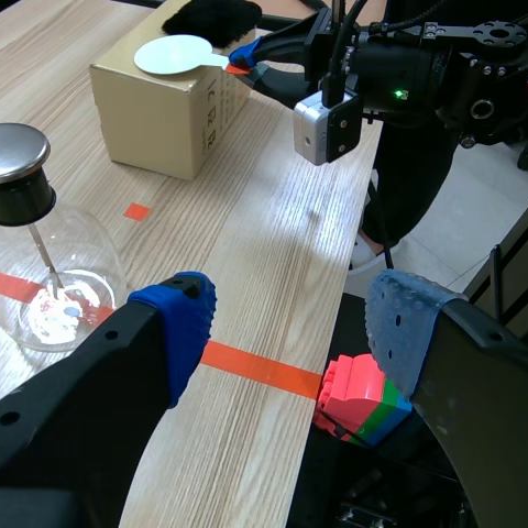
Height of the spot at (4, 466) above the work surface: 23 centimeters
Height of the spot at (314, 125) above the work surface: 14 centimeters
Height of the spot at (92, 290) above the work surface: 5 centimeters
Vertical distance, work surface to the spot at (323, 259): 0 centimeters
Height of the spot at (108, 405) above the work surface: 21 centimeters
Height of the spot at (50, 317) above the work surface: 5 centimeters
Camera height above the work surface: 30 centimeters
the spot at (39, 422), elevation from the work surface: 23 centimeters
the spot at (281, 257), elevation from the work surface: 0 centimeters
